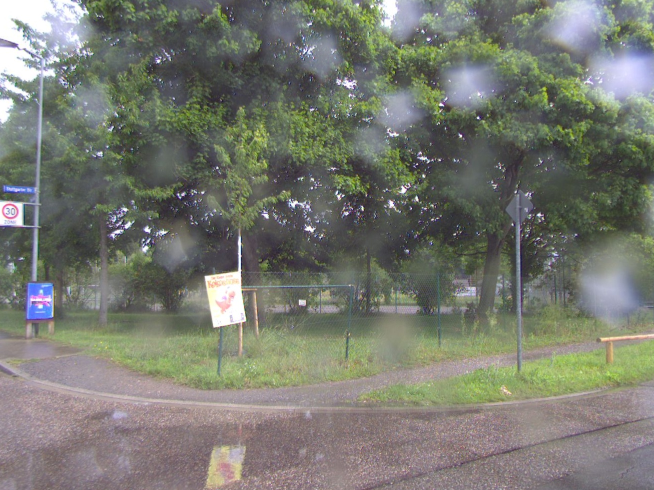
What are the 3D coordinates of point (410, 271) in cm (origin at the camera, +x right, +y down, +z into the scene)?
(523, 167, 3212)

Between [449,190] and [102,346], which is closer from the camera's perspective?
[102,346]

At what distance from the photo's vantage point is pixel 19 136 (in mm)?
13092

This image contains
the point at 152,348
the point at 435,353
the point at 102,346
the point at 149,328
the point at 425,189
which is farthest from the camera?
the point at 425,189

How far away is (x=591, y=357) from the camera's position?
9.89 metres

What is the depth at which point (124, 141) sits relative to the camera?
13.9 m

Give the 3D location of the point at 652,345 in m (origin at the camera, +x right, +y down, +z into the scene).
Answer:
(7.29, 2.20, 11.92)

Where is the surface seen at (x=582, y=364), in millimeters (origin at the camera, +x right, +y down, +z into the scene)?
(4607, 2089, 9441)

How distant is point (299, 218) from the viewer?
19.8 metres

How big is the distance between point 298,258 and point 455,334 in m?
7.21

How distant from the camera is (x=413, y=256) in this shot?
2872 centimetres

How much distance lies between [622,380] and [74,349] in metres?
9.99

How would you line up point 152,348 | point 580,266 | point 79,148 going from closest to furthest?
point 152,348 < point 79,148 < point 580,266

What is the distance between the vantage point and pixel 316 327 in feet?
56.4

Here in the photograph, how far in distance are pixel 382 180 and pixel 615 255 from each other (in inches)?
684

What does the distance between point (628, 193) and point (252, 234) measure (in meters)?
11.8

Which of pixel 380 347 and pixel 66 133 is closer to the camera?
pixel 380 347

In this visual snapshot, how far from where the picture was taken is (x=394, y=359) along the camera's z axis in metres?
9.71

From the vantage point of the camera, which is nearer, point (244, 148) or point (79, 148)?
point (244, 148)

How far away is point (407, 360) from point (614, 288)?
24027mm

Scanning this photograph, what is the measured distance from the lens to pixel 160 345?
9.99 m

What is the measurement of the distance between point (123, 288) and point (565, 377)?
30519 millimetres

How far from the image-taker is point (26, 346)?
1154 centimetres
